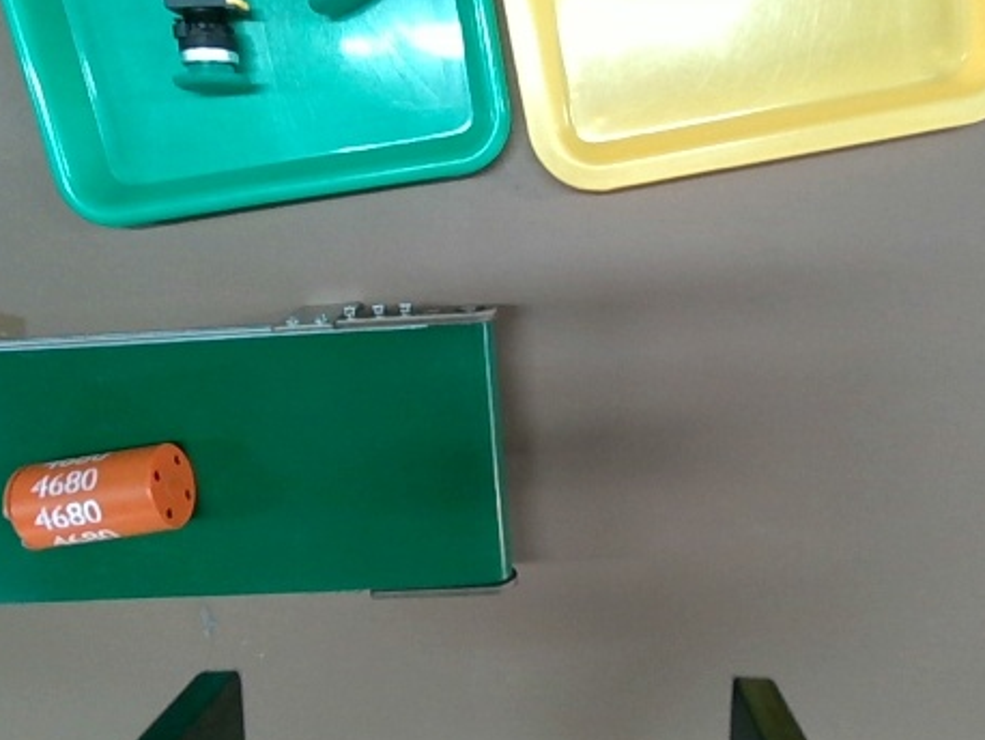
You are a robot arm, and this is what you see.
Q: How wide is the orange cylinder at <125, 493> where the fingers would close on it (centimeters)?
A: 4.5 cm
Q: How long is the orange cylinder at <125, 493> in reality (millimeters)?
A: 96 mm
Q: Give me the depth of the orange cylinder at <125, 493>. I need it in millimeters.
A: 422 mm
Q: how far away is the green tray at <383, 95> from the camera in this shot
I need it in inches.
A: 18.1 in
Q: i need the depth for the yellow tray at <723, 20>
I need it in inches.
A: 17.5 in
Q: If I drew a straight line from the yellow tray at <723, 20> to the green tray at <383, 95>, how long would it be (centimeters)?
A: 18.9 cm
